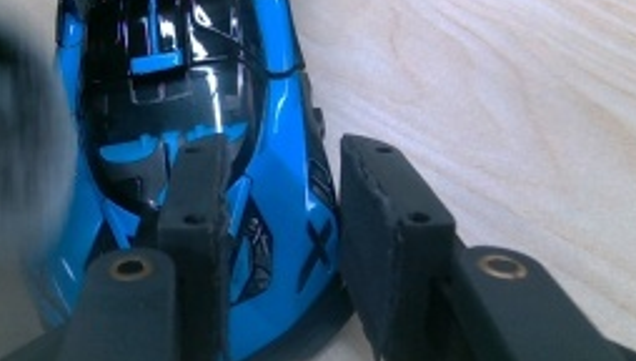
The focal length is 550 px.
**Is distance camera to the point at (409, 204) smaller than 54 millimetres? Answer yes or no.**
no

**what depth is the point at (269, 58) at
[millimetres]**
roughly 105 millimetres

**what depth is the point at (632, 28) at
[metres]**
roughly 0.151 metres

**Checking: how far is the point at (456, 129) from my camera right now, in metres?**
roughly 0.140 metres

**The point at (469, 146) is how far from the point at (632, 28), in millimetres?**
roughly 55 millimetres

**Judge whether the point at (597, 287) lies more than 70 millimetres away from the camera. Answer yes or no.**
yes

